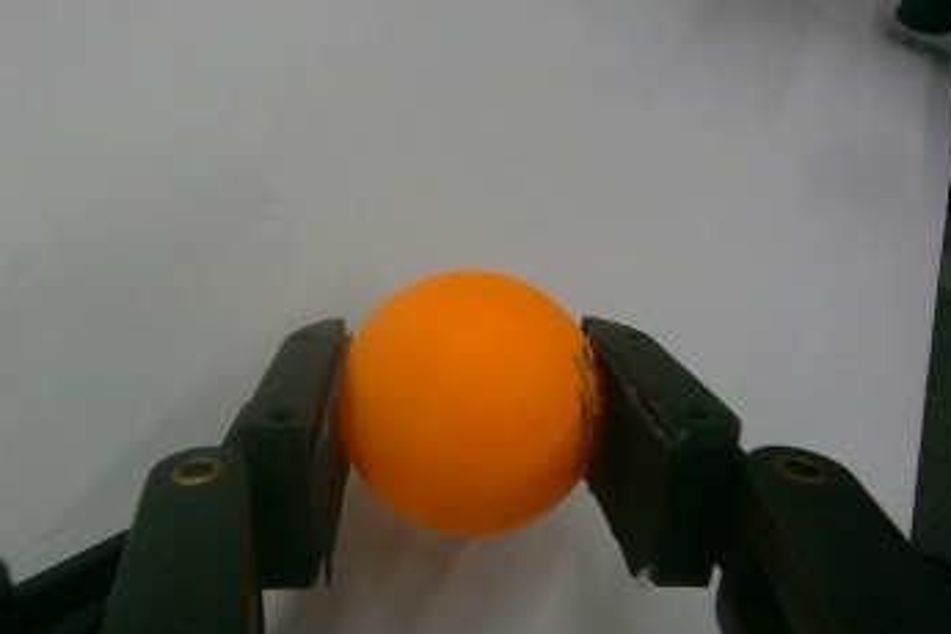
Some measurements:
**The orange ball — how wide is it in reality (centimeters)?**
3.4 cm

